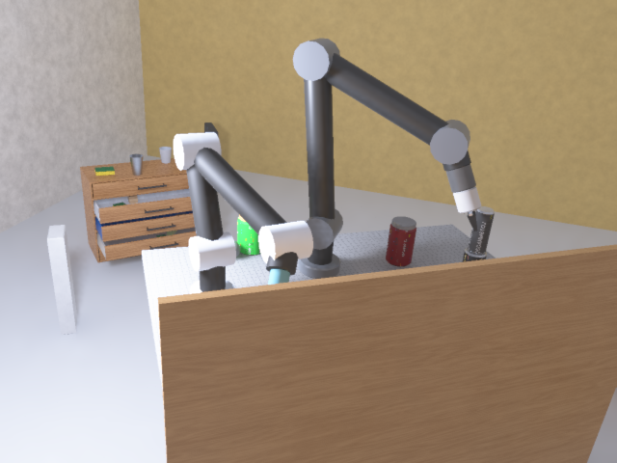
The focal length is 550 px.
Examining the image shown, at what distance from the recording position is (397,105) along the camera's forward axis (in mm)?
1428

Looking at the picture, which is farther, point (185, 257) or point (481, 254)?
point (185, 257)

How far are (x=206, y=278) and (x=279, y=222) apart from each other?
29.8 centimetres

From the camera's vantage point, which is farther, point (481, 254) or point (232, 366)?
point (481, 254)

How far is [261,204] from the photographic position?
1.31 metres

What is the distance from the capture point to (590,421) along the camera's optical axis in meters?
1.46

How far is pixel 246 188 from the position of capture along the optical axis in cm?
133.8

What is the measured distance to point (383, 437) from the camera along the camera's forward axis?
120.6 cm

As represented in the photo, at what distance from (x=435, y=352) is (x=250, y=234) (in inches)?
30.33

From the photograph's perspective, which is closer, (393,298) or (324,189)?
(393,298)

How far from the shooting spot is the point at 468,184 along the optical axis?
144.8cm

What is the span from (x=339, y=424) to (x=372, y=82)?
84.4cm

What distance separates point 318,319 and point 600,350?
31.30 inches

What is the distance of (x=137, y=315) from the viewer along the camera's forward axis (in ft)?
9.30

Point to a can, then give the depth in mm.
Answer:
(483, 231), 1569 mm

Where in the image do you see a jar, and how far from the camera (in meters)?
(401, 241), 1.714 meters

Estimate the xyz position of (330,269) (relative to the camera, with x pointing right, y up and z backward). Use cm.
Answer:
(6.5, -11.4, -164.6)

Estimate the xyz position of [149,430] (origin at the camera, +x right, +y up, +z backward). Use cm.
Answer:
(-60.7, -76.3, -215.6)

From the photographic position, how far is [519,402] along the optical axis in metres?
1.32
